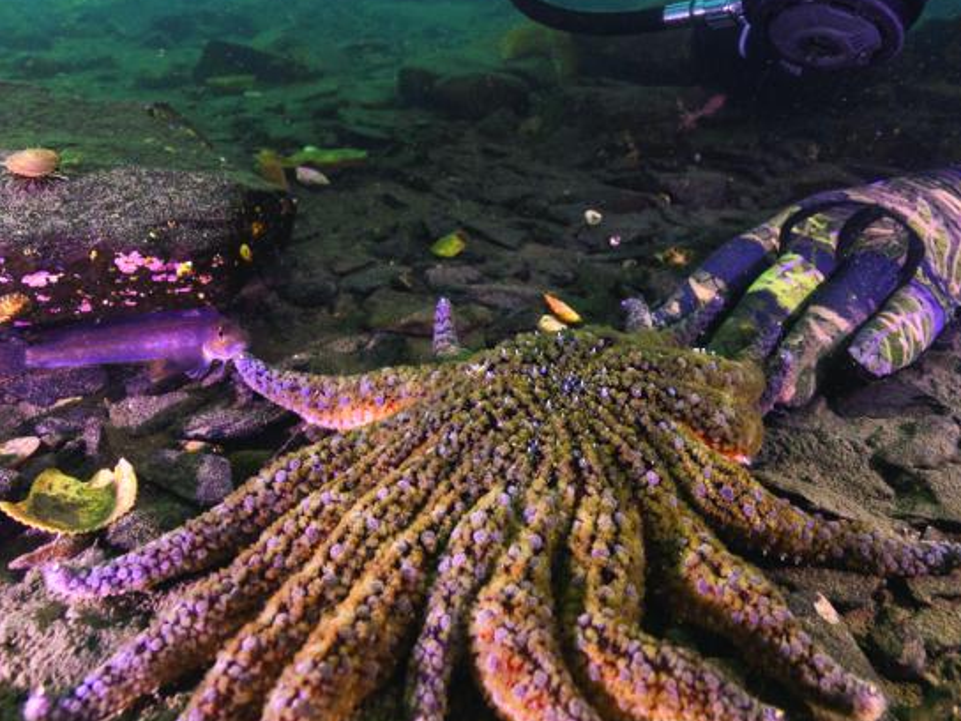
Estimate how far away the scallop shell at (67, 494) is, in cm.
41.1
